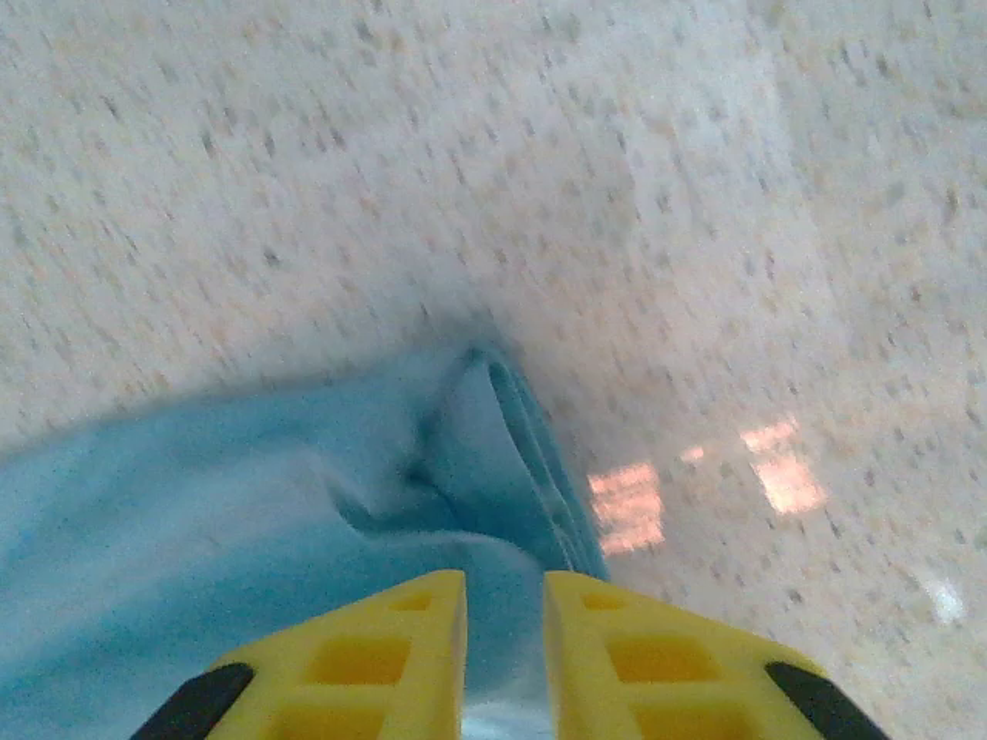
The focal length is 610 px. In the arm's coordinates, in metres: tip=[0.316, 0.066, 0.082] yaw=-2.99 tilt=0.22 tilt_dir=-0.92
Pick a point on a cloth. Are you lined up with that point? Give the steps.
Cloth: at (179, 532)
Spot straight below the gripper: (528, 448)
Gap right in the picture: about -0.096 m
Gap up in the picture: about -0.027 m
Picture right, in the arm's axes = (cos(yaw), sin(yaw)) = (cos(-2.99), sin(-2.99)) = (-0.989, -0.151)
Picture up, in the arm's axes = (-sin(yaw), cos(yaw)) = (0.151, -0.989)
Move = gap right * picture right + gap up * picture up = -0.096 * (-0.989, -0.151) + (-0.027) * (0.151, -0.989) = (0.091, 0.041) m
New position = tip + move = (0.316, 0.066) + (0.091, 0.041) = (0.407, 0.107) m
Length of the move = sqrt(0.091^2 + 0.041^2) = 0.100 m
Lined up (within 0.02 m)? 0.100 >= 0.02, so no
